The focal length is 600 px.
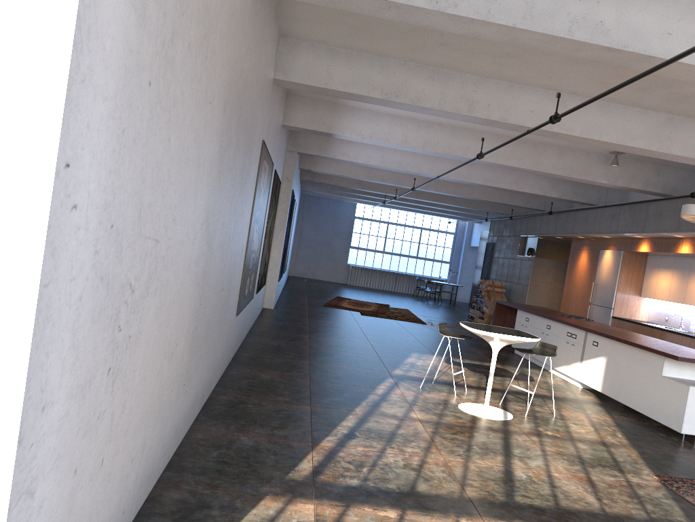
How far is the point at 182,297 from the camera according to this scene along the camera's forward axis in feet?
11.8

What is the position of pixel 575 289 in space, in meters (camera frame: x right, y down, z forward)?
(4.92, 0.37, 14.63)

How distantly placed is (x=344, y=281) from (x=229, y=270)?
20627mm

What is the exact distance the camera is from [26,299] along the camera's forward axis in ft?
5.17

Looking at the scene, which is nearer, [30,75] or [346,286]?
[30,75]

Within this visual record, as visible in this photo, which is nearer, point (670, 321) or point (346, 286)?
point (670, 321)

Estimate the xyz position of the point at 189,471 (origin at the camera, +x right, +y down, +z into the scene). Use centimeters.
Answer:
(-120, 128, 391)

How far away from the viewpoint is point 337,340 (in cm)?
1033

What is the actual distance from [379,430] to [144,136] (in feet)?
12.6

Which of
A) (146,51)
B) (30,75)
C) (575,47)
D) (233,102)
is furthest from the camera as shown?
(575,47)

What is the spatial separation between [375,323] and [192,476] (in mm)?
9892

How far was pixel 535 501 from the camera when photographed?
4345 millimetres

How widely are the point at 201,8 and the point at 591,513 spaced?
13.4 ft

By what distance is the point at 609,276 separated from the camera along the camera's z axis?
42.7ft

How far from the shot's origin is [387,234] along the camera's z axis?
2665 centimetres

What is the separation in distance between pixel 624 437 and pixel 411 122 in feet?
20.1

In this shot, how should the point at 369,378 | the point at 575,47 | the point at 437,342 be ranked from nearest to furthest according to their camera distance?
the point at 575,47 → the point at 369,378 → the point at 437,342

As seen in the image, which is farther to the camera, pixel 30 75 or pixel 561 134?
pixel 561 134

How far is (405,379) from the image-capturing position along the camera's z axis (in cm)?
793

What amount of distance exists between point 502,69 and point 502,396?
13.4 ft

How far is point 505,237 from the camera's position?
1883 centimetres

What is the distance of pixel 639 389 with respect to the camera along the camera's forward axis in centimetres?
778

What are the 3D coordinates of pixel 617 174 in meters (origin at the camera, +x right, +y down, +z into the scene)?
(4.42, -1.80, 10.84)
